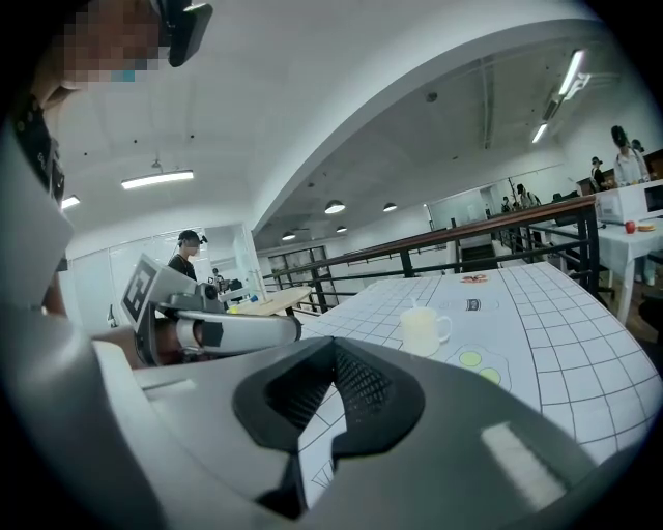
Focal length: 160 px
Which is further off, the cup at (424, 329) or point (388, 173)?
point (388, 173)
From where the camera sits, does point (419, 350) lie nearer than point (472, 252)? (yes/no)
yes
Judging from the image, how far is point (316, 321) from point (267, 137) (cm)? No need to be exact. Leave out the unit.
300
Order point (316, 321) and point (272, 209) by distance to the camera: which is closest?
point (316, 321)
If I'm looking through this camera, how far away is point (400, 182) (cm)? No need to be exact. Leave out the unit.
534
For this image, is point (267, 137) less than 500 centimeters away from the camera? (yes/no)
yes
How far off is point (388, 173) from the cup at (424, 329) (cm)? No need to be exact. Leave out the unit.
565
